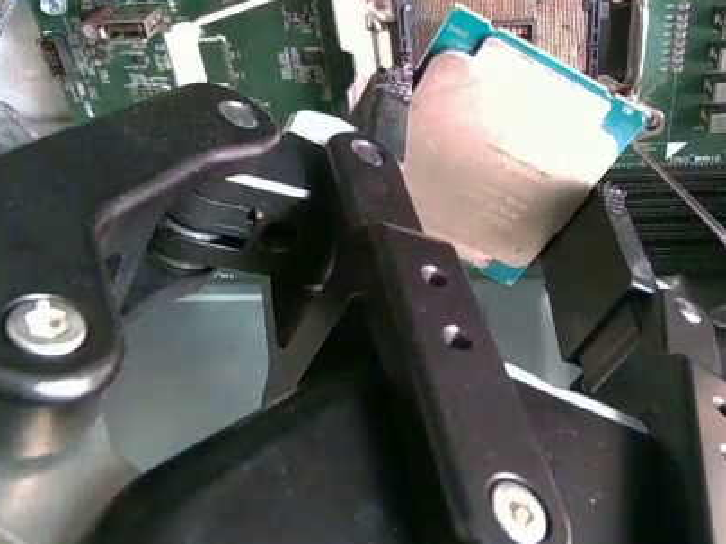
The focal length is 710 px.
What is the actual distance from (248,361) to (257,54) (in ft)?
0.339

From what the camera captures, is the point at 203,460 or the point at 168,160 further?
the point at 168,160

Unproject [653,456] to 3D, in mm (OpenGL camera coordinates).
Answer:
(36, -23, -86)

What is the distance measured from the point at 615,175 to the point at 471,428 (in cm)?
18.2

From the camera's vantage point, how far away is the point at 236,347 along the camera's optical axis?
10.19 inches

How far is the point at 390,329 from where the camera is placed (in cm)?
7.9

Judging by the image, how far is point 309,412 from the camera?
0.236 ft

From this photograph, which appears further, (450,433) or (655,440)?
(655,440)

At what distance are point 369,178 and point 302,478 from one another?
52 millimetres

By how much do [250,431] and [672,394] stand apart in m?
0.058

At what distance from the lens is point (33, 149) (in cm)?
8.2

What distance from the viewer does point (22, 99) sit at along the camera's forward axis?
10.38 inches

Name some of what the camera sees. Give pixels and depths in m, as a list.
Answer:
- thin metal lever rod [698, 205]: 0.218 m
- cpu [514, 148]: 0.141 m

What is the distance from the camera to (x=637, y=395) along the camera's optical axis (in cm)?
10.4

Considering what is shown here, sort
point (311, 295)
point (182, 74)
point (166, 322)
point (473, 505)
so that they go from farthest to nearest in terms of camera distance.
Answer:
point (166, 322)
point (182, 74)
point (311, 295)
point (473, 505)

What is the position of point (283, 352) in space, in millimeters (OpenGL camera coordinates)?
(-11, -12, -107)

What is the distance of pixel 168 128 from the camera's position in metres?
0.095

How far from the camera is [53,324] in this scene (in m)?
0.065
